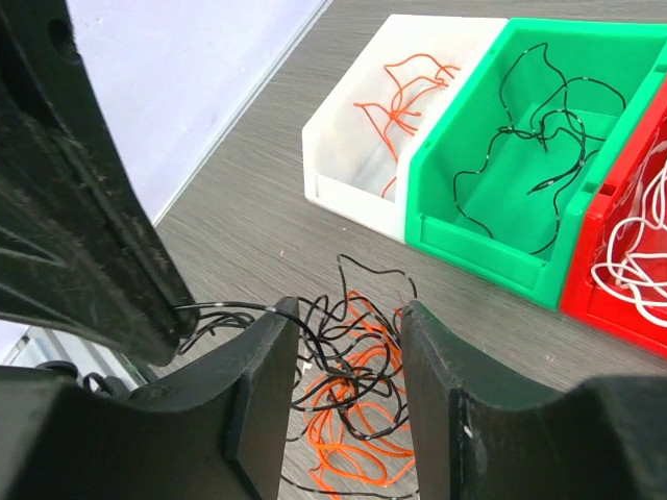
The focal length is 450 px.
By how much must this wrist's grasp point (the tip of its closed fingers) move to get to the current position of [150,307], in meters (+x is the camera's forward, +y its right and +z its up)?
(-0.031, -0.051, 0.005)

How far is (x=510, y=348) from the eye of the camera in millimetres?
294

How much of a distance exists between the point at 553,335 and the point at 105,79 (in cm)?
57.8

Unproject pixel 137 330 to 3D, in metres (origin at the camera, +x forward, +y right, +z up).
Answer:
(0.120, -0.051, -0.021)

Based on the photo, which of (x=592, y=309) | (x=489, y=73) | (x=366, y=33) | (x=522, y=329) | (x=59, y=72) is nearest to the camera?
(x=59, y=72)

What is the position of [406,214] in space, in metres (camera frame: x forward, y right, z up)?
(0.329, 0.054, 0.026)

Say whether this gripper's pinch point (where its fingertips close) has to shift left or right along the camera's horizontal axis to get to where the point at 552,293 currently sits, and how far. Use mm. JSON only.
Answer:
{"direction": "right", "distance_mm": 125}

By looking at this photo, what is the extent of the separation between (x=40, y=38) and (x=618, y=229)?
0.249 m

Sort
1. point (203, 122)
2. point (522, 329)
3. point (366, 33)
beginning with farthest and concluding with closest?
point (203, 122), point (366, 33), point (522, 329)

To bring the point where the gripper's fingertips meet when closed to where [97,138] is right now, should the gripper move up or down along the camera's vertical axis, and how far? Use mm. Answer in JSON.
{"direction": "up", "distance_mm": 47}

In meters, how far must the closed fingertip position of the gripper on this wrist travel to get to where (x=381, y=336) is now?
0.204

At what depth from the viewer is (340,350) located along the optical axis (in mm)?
359

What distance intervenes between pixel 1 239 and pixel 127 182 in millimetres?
31

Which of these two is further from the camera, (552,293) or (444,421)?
(552,293)

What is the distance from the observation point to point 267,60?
71.5 centimetres

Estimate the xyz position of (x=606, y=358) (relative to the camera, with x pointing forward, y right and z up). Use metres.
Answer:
(0.262, 0.165, -0.066)

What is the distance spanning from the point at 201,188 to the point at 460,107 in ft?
1.199

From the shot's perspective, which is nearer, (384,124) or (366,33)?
(384,124)

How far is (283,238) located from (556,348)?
0.885ft

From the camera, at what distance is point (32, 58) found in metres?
0.098

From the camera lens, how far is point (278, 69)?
2.050 feet

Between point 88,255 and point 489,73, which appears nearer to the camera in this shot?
point 88,255

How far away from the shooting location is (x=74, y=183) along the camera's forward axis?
105 mm

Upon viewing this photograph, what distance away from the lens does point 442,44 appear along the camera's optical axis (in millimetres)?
382

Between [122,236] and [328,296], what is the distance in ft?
0.931

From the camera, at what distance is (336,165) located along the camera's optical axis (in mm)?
420

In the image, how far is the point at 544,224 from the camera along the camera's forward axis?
32.1 centimetres
